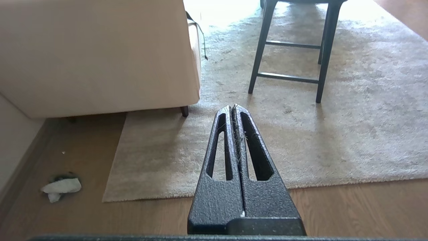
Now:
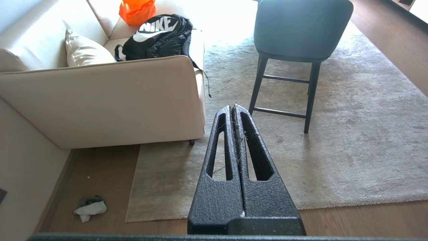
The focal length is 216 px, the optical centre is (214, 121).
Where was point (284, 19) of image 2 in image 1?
out of view
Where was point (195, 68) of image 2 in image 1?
[189, 20]
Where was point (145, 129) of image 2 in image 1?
[127, 90]
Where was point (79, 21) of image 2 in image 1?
out of view
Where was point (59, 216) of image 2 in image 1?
[24, 195]
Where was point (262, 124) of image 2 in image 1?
[267, 93]
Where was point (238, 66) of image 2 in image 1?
[239, 38]
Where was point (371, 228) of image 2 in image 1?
[405, 208]
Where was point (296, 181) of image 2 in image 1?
[309, 155]
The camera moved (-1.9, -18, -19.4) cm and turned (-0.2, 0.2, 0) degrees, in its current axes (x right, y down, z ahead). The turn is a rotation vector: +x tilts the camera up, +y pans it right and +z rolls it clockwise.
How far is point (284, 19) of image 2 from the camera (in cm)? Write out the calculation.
Same point in image 1: out of view, so can't triangulate
Estimated depth ≈ 90.2 cm
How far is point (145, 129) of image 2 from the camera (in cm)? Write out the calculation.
Same point in image 1: (127, 90)
Lens distortion: small
Corrected for the turn = (127, 90) rotated by (0.2, -0.2, 0) degrees = (126, 89)
Shift in y = 89 − 129 = -40 px
Pixels from centre = 89 − 121 = -32 px
Depth = (focal length × move down − pixels from centre × move ahead) ÷ shift = (216 × (-18) − (-32) × (-19.4)) ÷ (-40) = (-3888 − 620.8) ÷ (-40) = -4508.8 ÷ (-40) = 112.7 cm
